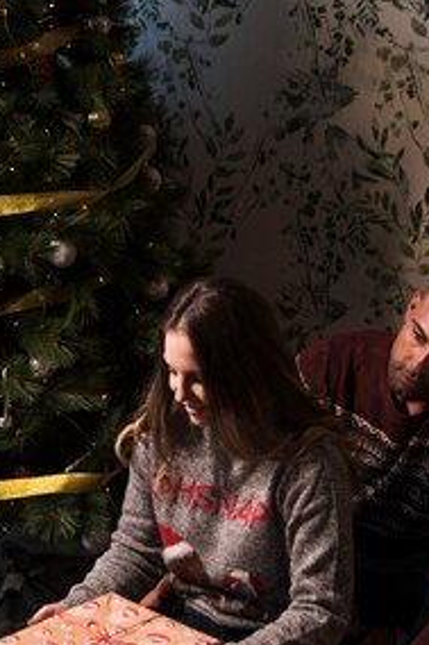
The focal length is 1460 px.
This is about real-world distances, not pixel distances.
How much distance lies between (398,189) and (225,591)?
1341mm

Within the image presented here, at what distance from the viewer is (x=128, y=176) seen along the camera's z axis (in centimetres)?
268

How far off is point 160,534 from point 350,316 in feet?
4.03

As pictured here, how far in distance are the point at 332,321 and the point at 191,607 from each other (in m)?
1.28

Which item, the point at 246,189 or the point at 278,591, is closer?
the point at 278,591

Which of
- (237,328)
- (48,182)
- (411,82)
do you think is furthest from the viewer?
(411,82)

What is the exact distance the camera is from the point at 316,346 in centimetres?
251

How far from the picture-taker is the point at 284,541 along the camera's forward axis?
6.96 feet

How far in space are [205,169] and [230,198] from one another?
91 millimetres

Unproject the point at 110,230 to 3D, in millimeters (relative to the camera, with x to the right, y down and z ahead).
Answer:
(-185, -163, 2584)

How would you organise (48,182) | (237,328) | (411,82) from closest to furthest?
(237,328) < (48,182) < (411,82)

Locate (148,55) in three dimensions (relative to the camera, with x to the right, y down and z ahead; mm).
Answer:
(-155, -627, 3426)

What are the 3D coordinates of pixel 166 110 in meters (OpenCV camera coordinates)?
(-0.11, -0.50, 3.43)

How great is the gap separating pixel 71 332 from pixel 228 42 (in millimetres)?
1032

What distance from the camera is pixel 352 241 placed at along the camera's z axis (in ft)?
10.9

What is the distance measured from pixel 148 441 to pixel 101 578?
22 centimetres

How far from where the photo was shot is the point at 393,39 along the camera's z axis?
3.17m

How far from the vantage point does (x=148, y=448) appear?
224 cm

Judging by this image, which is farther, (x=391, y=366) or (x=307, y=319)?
(x=307, y=319)

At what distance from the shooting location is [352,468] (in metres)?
2.18

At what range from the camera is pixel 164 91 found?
135 inches

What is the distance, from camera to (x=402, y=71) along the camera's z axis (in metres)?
3.18

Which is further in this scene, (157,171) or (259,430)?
(157,171)
